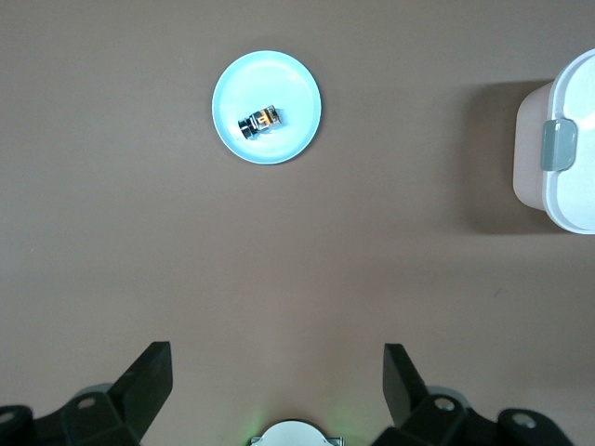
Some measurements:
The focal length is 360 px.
<question>Edge to edge, how wide is the light blue plate?</question>
<answer>0.184 metres</answer>
